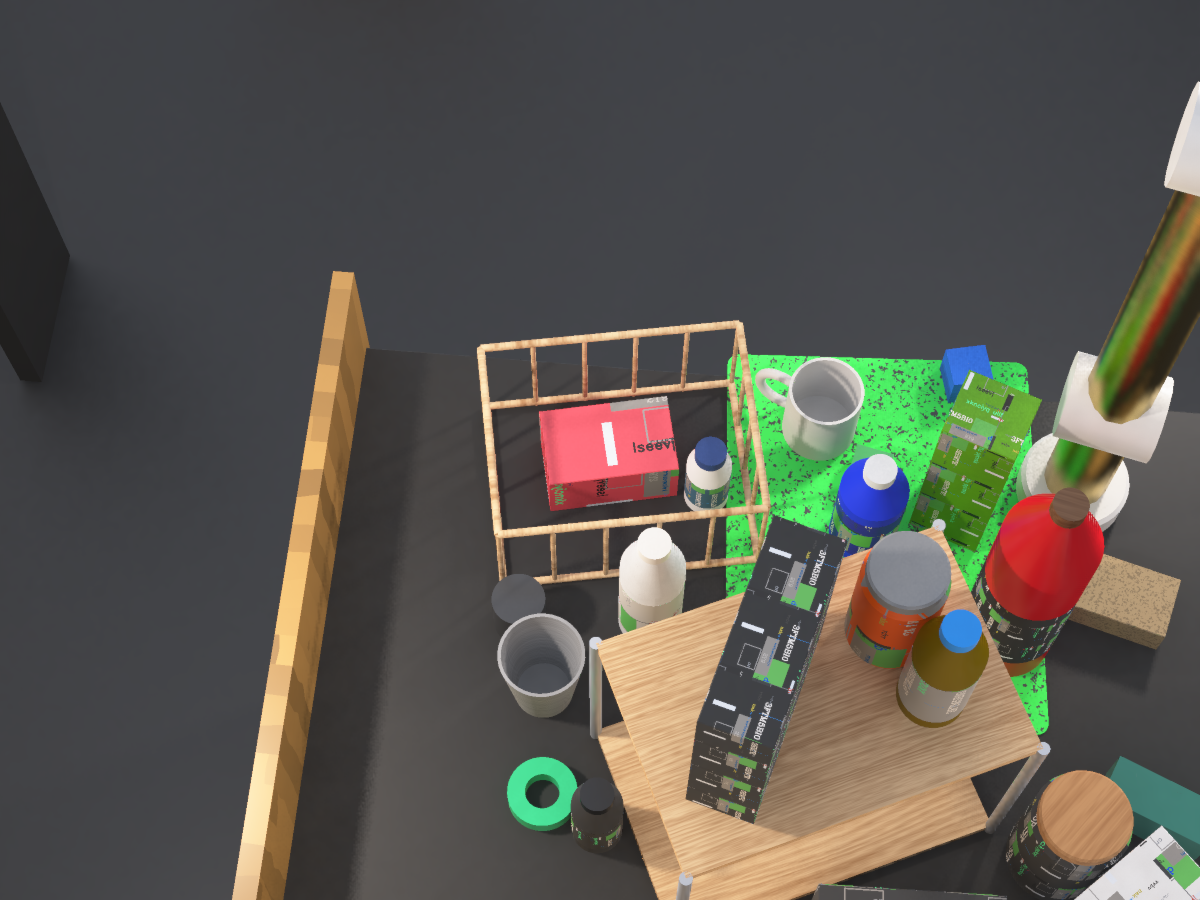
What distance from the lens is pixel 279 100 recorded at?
131.80 inches

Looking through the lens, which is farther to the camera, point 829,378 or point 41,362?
point 41,362

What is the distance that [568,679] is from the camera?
1.962m

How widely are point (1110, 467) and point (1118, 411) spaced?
119 millimetres

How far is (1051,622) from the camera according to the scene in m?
1.836

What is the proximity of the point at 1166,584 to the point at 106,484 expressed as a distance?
1672mm

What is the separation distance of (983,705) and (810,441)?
1.348 feet

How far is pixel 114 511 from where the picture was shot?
3048mm

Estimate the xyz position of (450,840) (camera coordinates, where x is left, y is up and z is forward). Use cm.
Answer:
(13.6, -35.6, 190.3)

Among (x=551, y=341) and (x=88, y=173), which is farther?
(x=88, y=173)

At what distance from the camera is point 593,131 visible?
3324mm

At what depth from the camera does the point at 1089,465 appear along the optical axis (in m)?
1.919

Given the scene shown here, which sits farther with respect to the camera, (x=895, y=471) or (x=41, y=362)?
(x=41, y=362)

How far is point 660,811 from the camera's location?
1.655m

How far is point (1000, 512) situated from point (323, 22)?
178.2 cm

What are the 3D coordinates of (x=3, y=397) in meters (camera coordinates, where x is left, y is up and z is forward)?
(0.893, 0.079, 3.126)

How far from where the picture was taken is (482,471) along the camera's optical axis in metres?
2.057
